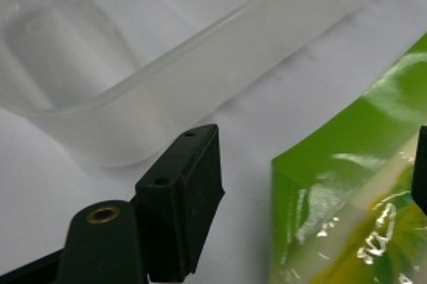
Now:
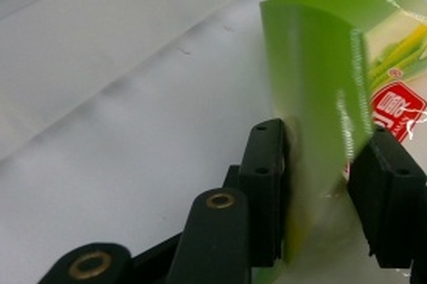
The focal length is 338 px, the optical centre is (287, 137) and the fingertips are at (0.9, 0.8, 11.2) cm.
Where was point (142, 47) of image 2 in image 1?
[247, 75]
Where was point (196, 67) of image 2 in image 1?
[287, 89]
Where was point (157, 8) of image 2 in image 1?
[259, 46]
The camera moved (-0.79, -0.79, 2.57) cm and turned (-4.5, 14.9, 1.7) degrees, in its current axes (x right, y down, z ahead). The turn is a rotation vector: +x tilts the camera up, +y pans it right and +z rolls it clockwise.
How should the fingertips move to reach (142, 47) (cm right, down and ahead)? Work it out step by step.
Same point in image 1: (247, 75)
Lens distortion: small
Corrected for the turn = (247, 75) rotated by (4.5, -14.9, -1.7) degrees = (149, 44)
Parallax in x = 149 - 142 = 7 px, too small to triangulate
Depth ≈ 12.2 cm
Right of the camera = (x - centre x) × depth / focal length = (142 - 287) × 12.2 / 338 = -5.2 cm
Down from the camera = (y - centre y) × depth / focal length = (47 - 137) × 12.2 / 338 = -3.2 cm
Offset = (right, down, depth) - fingertips = (-5.2, -3.2, 12.2) - (0.9, 0.8, 11.2) = (-6.1, -4.0, 1.0) cm
Between the fingers? no
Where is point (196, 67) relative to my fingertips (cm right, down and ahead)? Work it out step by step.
Same point in image 1: (287, 89)
Lens distortion: small
Corrected for the turn = (287, 89) rotated by (4.5, -14.9, -1.7) degrees = (194, 61)
Parallax in y = 61 - 67 = -6 px, too small to triangulate
Depth ≈ 12.8 cm
Right of the camera = (x - centre x) × depth / focal length = (196 - 287) × 12.8 / 338 = -3.4 cm
Down from the camera = (y - centre y) × depth / focal length = (67 - 137) × 12.8 / 338 = -2.7 cm
Offset = (right, down, depth) - fingertips = (-3.4, -2.7, 12.8) - (0.9, 0.8, 11.2) = (-4.3, -3.5, 1.6) cm
Between the fingers? no
